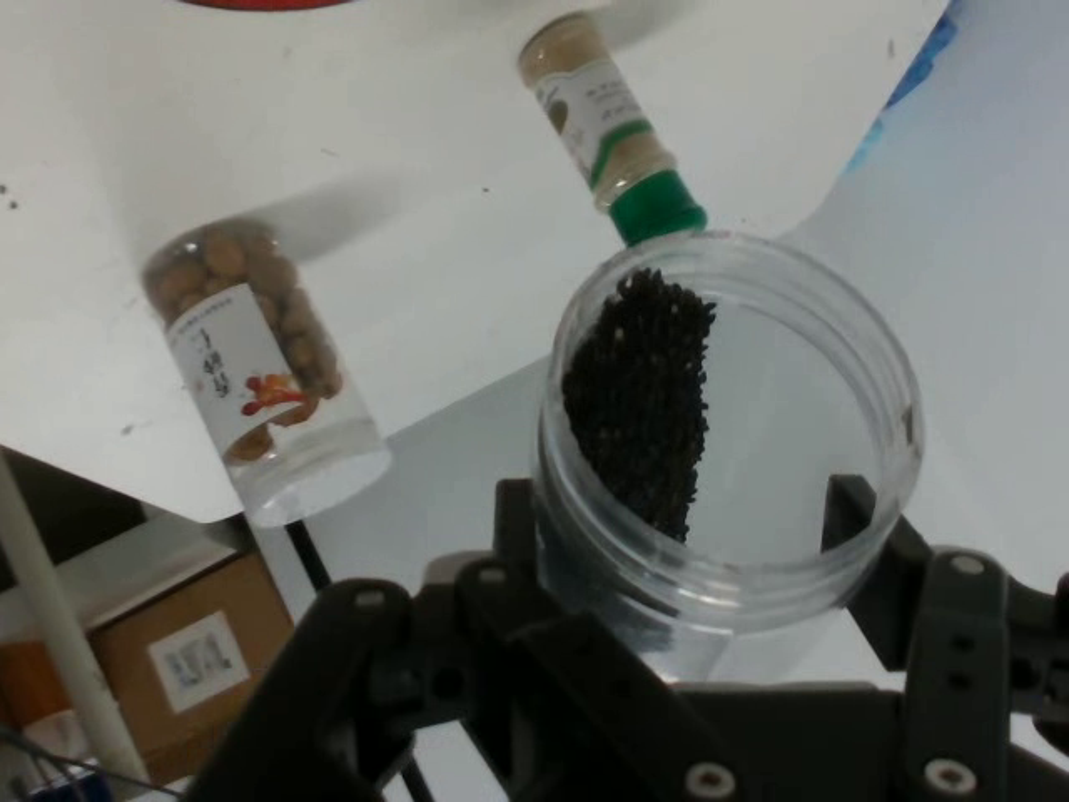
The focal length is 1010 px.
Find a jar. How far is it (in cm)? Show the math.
Pixel: (288, 418)
Edges: (198, 230), (328, 506)
Size in the image = sqrt((328 - 198)^2 + (506 - 230)^2) = 305 px
Real size ≈ 12.9 cm
Depth = focal length * real size / size in the image = 1010 * 12.9 / 305 = 42.7 cm
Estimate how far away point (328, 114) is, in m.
0.395
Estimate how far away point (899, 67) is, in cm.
67.5
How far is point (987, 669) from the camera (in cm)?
11.3
